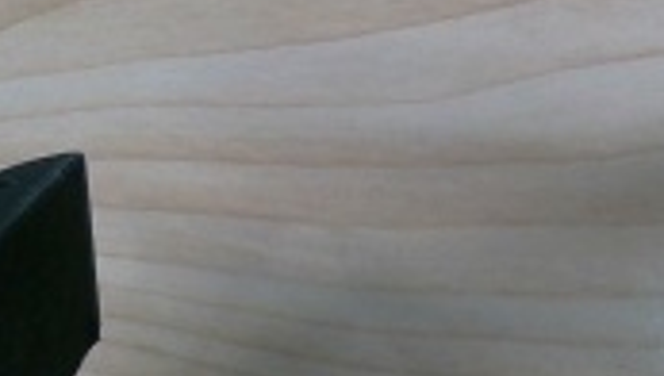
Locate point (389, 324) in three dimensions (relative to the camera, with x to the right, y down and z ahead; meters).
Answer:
(0.008, 0.018, 0.111)

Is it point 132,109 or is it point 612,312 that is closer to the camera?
point 612,312

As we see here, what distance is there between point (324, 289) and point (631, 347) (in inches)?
1.59

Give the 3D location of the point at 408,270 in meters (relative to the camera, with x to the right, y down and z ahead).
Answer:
(0.010, 0.011, 0.114)

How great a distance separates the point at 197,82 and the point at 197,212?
0.026 meters

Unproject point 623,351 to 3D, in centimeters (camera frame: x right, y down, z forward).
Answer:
(3.5, 2.0, 10.1)

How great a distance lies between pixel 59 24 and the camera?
0.161 meters

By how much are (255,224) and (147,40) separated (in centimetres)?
4.8

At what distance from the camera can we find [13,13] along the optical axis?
0.546 feet

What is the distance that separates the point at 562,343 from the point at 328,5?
0.231 feet

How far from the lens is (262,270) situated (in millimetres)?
121

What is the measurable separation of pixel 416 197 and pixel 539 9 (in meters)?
0.037

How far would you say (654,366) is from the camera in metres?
0.099

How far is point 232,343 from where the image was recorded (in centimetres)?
11.6

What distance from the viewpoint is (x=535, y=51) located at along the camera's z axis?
0.126m

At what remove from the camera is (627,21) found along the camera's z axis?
12.4 centimetres

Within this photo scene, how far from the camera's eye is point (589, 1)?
128 millimetres

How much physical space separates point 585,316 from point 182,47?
83 millimetres

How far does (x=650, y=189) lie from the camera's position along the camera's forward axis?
0.110m
